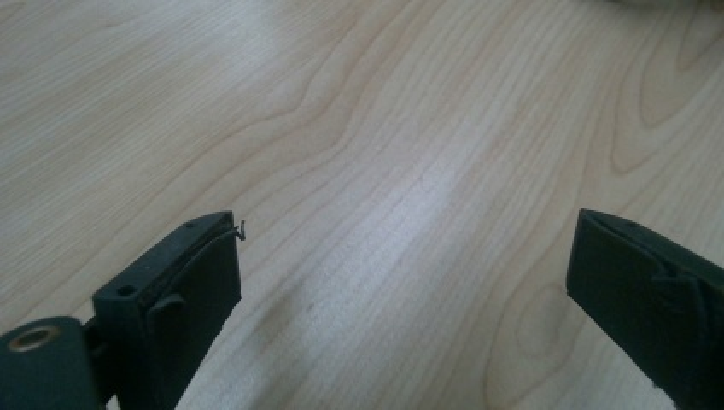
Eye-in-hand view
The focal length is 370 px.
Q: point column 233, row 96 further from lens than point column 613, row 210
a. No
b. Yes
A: b.
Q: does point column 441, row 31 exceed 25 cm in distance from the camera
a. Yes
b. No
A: b.
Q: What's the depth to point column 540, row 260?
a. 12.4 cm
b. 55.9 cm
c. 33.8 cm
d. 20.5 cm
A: a.
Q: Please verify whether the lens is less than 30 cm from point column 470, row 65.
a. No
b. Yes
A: b.
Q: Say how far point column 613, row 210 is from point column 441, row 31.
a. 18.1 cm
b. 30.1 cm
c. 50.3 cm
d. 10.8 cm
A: d.
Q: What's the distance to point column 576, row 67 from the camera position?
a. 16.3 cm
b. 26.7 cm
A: a.
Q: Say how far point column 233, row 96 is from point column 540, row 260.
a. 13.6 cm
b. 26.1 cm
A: a.
